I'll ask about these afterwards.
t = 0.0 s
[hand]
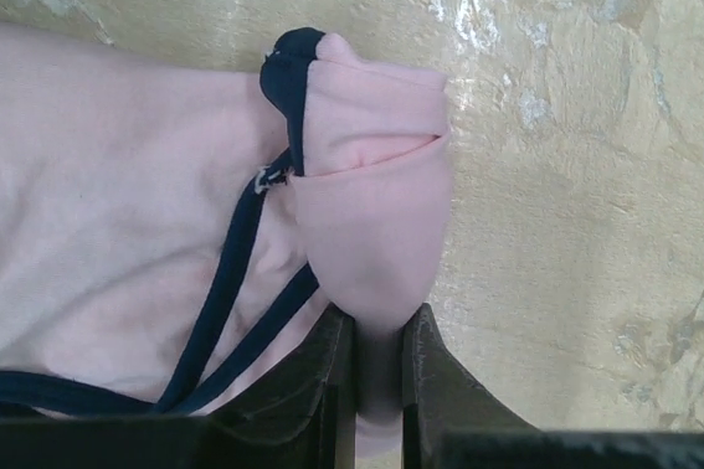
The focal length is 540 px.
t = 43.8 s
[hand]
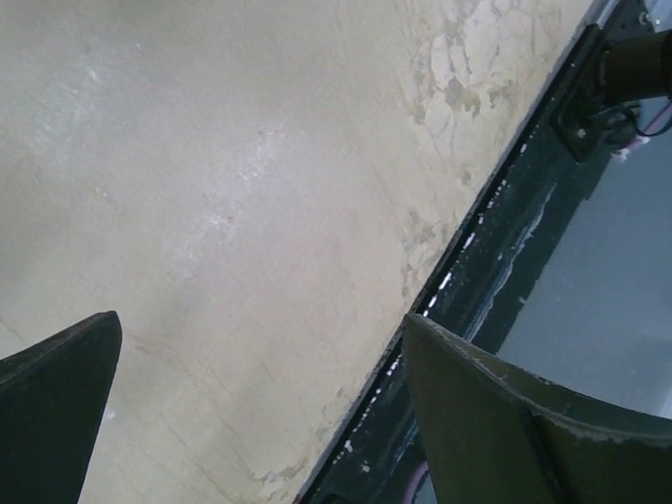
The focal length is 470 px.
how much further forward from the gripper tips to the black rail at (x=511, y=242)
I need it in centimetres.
23.2cm
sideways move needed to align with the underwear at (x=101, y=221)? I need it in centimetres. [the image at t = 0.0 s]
left 6.6cm
